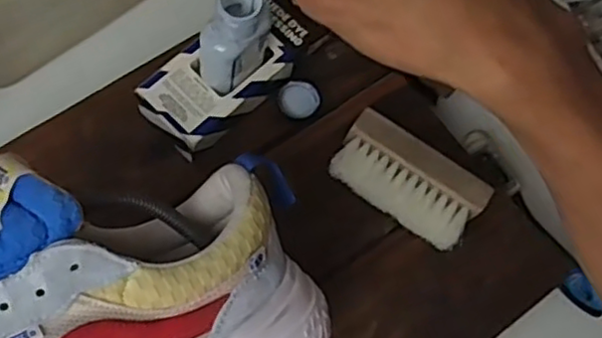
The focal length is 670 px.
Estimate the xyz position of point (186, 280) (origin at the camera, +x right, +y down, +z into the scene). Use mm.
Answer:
(-53, 51, 300)

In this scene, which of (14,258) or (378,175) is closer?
(14,258)

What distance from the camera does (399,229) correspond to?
44.8 cm

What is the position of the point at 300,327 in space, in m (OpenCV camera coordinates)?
(-0.001, 0.078, 0.333)

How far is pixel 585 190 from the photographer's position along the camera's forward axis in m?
0.30

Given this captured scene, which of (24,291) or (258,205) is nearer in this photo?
(24,291)

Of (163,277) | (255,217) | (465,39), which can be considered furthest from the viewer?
(255,217)

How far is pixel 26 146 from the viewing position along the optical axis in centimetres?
41.4

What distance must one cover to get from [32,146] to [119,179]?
0.06 m

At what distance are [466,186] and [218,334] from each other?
0.20 meters

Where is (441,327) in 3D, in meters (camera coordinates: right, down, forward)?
(0.087, 0.100, 0.438)

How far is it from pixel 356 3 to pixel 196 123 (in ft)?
0.57

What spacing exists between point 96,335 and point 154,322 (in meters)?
0.03

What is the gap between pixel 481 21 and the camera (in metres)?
0.26

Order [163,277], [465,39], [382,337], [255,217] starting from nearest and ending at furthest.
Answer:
[465,39], [163,277], [255,217], [382,337]

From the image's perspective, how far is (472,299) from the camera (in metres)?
0.44

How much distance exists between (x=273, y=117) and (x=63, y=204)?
21.2cm

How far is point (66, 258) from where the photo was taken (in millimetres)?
273

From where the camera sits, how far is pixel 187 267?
302 mm

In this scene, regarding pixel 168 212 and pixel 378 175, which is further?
pixel 378 175

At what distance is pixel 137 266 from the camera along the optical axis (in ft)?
0.96

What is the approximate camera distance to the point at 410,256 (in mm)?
445

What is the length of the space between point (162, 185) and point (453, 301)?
0.20 meters
